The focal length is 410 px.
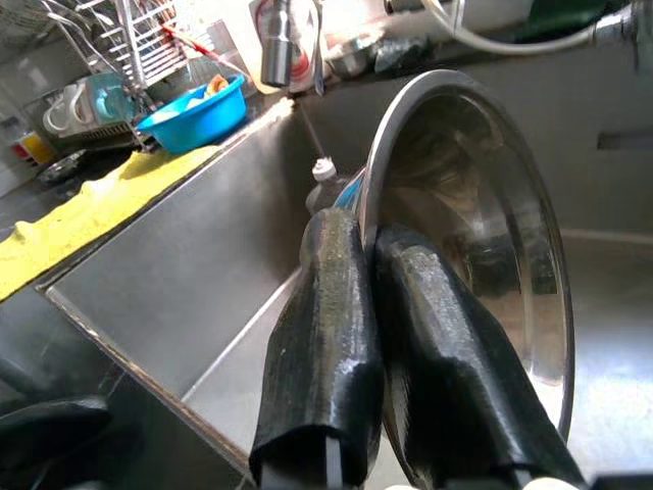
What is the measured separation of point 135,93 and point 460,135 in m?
0.676

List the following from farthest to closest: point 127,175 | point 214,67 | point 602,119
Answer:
point 214,67
point 127,175
point 602,119

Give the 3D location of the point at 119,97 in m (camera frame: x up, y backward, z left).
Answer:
(0.229, -0.677, 0.347)

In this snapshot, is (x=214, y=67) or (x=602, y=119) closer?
(x=602, y=119)

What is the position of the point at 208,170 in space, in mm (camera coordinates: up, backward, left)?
(81, -515, 150)

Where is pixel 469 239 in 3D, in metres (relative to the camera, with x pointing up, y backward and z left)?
(-0.002, -0.189, -0.066)

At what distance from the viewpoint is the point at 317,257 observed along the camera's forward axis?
2.87 inches

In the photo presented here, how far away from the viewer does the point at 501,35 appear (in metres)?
0.399

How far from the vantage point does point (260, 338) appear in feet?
1.832

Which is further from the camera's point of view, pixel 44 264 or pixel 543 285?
pixel 44 264

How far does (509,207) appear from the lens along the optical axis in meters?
0.187

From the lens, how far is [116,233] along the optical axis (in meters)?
0.450

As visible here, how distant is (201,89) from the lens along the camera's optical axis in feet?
2.105

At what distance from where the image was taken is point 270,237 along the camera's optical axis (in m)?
0.589

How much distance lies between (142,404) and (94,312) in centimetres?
28.2

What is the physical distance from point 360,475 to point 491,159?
14.8 cm

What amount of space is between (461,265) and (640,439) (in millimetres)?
251

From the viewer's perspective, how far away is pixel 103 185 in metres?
0.618

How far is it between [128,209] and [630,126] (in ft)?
1.720

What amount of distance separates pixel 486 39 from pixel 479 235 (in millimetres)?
310

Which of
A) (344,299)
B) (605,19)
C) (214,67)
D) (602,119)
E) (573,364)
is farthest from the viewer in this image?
(214,67)

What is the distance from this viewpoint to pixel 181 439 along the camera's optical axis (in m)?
0.176

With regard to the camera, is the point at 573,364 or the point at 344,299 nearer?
the point at 344,299
